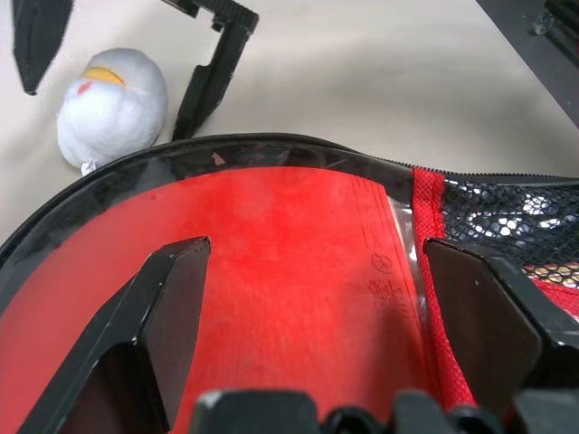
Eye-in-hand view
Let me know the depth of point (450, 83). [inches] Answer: 8 inches
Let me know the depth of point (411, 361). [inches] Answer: 4 inches
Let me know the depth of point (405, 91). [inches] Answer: 8 inches
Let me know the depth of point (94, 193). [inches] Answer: 6 inches
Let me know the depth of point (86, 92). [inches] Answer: 6 inches
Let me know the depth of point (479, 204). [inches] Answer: 5 inches
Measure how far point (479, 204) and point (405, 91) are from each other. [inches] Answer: 4 inches
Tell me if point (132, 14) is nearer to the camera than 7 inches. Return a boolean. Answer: False
